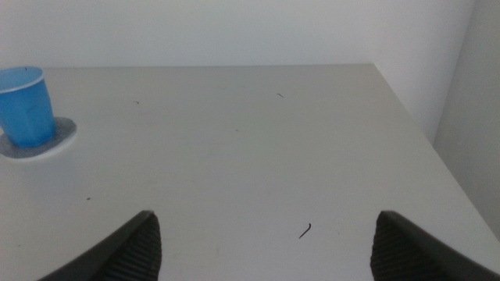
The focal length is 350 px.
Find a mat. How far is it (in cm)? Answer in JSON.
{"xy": [64, 131], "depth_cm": 45.1}
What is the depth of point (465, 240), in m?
0.287
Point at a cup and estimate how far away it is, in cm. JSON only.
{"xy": [25, 105], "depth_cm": 38.6}
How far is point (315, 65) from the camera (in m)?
0.630
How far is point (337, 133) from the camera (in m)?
0.438
